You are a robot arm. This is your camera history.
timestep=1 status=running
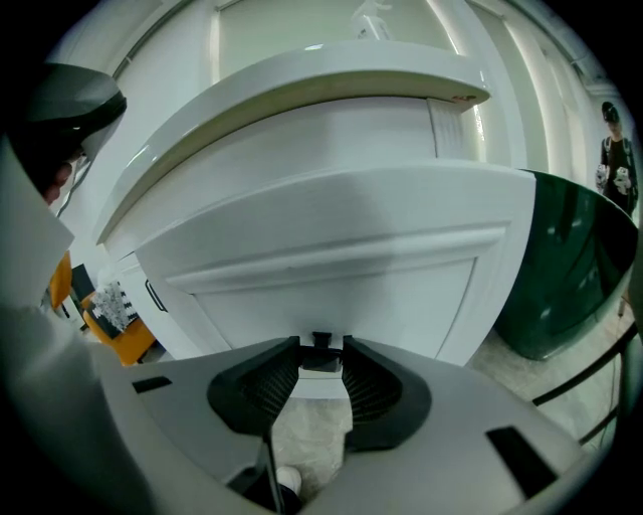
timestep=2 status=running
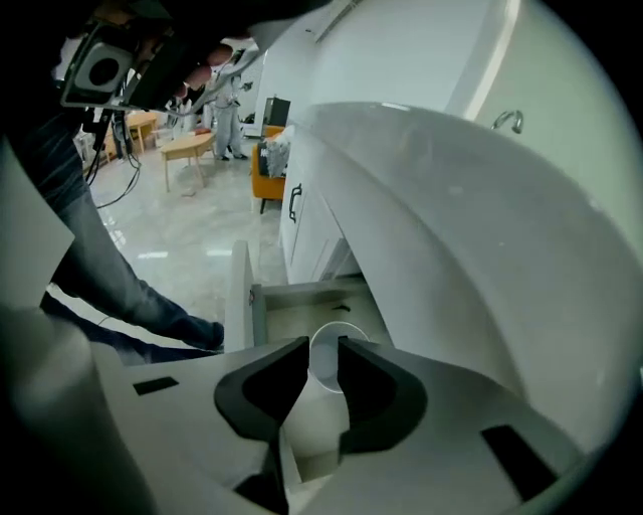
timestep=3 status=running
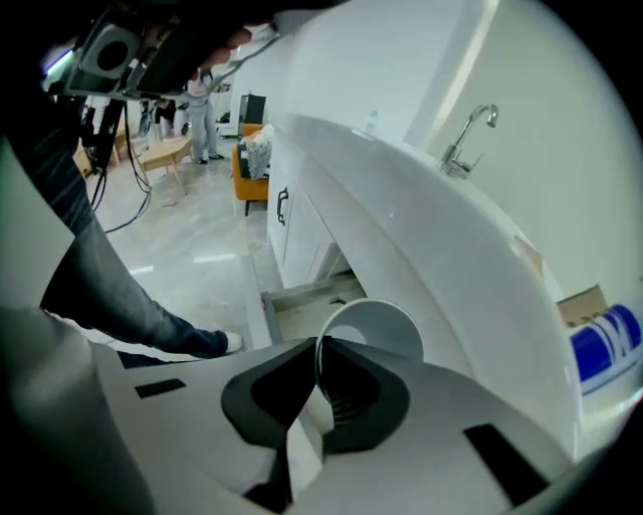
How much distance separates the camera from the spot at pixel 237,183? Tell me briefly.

911 mm, roughly.

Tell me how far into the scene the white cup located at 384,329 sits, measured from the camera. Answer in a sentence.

I'd estimate 120 mm.

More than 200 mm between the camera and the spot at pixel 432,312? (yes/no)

No.

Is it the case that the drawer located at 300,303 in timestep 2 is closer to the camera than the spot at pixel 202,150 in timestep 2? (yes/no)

Yes.

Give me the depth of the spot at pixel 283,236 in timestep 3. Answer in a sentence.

The depth is 568 mm.

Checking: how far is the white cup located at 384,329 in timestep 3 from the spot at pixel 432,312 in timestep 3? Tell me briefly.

~44 mm

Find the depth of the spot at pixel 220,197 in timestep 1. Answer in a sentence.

Its depth is about 182 mm.

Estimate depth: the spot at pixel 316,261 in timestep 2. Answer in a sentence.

It's about 315 mm away.

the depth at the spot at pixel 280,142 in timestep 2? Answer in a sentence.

Its depth is about 833 mm.

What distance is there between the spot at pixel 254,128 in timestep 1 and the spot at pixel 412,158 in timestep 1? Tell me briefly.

192 mm

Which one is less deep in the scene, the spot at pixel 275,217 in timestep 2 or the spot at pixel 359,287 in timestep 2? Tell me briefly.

Looks like the spot at pixel 359,287 in timestep 2.

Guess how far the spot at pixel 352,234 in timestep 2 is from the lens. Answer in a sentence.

That's 191 mm.

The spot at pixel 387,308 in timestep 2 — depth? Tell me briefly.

133 mm from the camera.

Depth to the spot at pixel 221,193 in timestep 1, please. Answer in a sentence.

It's roughly 179 mm from the lens.

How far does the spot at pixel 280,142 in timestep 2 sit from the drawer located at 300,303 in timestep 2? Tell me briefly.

Roughly 1068 mm.

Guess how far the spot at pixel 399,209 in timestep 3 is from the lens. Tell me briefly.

Depth: 85 mm.

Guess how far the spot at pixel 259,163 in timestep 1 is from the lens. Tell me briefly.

Roughly 160 mm.

